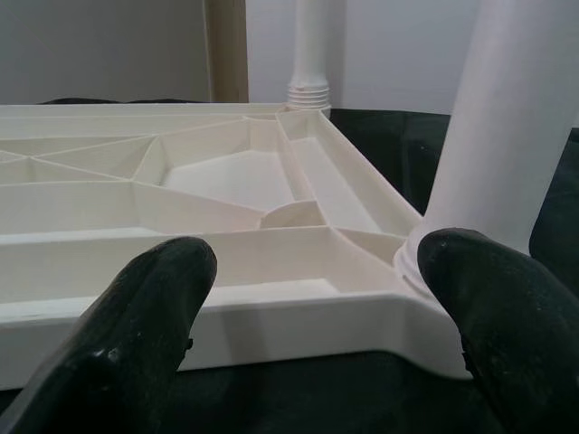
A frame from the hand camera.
* **camera range to the surface at (183, 324):** 7.8 cm
* **the surface at (329, 391) observed depth:** 13.6 cm
* **closer to viewer the surface at (359, 297) vs the surface at (291, 256):** The surface at (359, 297)
* **the surface at (372, 379) compared to the surface at (130, 326), nearer:** The surface at (130, 326)
